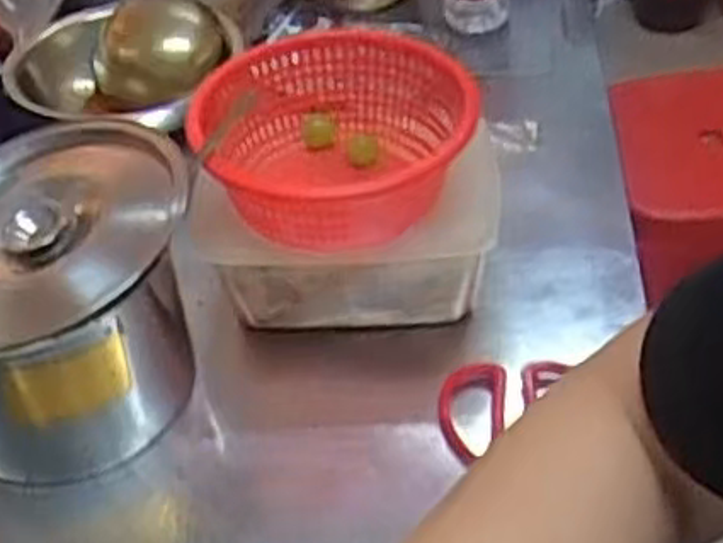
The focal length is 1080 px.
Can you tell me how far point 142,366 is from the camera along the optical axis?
2.312 ft

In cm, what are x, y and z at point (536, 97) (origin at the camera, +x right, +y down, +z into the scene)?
(17.2, -17.1, 108.5)

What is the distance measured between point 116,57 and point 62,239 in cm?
39.2

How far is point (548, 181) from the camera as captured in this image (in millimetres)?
849

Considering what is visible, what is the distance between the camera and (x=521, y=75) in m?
1.06

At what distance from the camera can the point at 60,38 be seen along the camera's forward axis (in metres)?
0.99

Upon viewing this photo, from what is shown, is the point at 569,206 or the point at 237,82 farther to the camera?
the point at 569,206

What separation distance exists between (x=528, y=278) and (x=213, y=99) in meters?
0.25

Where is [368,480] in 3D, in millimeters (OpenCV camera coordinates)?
(4, 126, 655)

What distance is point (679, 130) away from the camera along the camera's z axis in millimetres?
1366

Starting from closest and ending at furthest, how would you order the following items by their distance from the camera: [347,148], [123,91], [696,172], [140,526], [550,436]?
[550,436]
[140,526]
[347,148]
[123,91]
[696,172]

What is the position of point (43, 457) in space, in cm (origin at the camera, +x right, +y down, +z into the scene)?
(-20.5, 12.0, 68.7)

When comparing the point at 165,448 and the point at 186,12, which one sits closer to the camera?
the point at 165,448

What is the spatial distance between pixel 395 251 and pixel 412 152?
9.8cm

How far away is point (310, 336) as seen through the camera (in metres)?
0.77

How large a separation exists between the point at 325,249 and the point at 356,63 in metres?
0.15

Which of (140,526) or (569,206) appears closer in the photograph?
(140,526)

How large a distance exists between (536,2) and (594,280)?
0.38 metres

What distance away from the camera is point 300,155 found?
0.77 meters

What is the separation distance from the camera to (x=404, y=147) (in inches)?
30.18

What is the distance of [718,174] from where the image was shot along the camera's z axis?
138.3 cm

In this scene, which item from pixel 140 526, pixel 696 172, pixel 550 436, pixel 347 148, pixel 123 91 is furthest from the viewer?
pixel 696 172

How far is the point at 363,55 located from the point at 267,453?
0.28m
